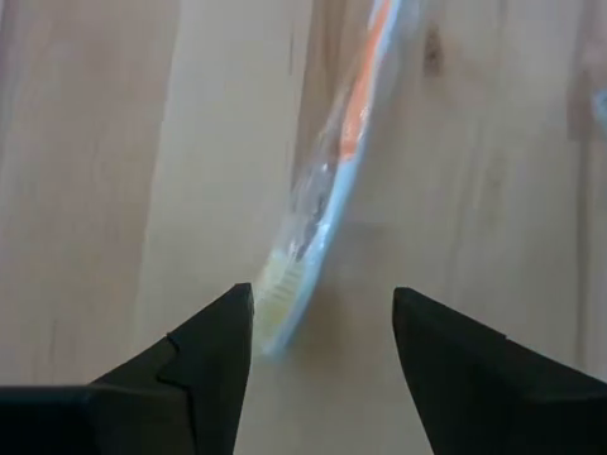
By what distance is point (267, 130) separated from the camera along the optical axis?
0.137 metres

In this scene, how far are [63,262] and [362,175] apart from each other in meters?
0.100

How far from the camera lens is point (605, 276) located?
16.5 cm

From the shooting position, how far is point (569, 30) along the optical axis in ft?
0.564

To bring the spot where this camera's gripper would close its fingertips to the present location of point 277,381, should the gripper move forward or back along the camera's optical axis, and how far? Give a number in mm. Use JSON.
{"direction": "forward", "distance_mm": 21}

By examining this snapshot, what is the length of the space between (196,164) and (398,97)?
77 millimetres

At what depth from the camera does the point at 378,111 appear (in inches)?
5.82

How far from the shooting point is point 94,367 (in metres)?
0.118

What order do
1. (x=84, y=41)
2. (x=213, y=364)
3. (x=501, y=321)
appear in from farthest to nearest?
(x=501, y=321), (x=84, y=41), (x=213, y=364)

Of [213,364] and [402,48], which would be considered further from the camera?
[402,48]

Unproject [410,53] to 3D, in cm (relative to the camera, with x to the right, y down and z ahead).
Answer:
(3.9, -6.4, 15.3)

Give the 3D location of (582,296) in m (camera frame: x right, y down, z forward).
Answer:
(0.108, 0.027, 0.162)

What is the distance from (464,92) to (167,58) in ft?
0.355

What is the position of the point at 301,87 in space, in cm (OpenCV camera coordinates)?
(-0.1, -4.8, 14.2)

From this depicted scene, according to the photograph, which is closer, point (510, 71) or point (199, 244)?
point (199, 244)

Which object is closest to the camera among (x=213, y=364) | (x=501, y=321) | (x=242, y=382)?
(x=213, y=364)

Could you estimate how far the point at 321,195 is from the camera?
0.452ft

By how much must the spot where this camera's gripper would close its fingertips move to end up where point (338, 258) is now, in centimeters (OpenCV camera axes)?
(0.6, -1.0, 3.0)

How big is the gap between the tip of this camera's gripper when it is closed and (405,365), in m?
0.025

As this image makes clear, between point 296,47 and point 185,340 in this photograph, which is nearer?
point 185,340

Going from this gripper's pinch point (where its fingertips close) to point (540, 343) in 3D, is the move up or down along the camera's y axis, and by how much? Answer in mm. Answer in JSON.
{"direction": "down", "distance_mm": 23}

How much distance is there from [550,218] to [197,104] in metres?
0.138

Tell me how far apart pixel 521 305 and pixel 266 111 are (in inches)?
4.61

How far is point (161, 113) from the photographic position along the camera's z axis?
13.0 centimetres

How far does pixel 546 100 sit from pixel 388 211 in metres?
0.083

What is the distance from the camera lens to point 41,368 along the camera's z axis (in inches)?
4.53

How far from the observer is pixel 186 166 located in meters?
0.130
